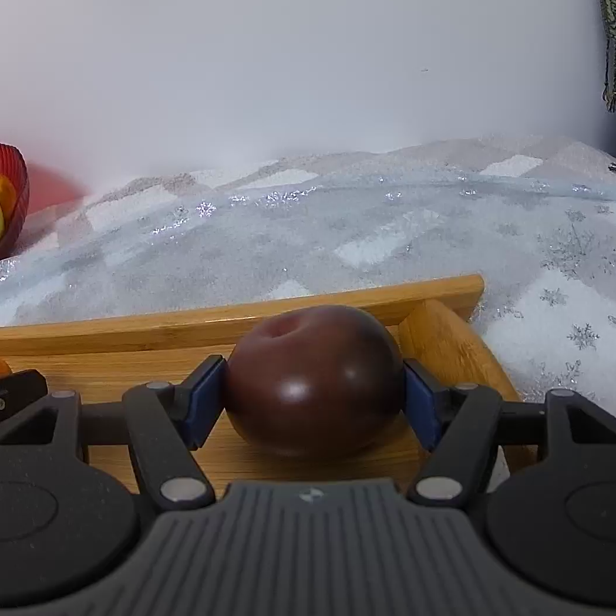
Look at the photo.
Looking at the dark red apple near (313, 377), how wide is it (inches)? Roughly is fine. Measured across, the dark red apple near (313, 377) comes to 2 inches.
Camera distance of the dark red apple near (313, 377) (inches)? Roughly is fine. The camera sees the dark red apple near (313, 377) at a depth of 5 inches.
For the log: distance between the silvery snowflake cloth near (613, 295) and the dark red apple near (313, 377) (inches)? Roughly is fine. The straight-line distance between the silvery snowflake cloth near (613, 295) and the dark red apple near (313, 377) is 8 inches.
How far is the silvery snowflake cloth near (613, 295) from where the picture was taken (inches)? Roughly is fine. The distance between the lens and the silvery snowflake cloth near (613, 295) is 8 inches.
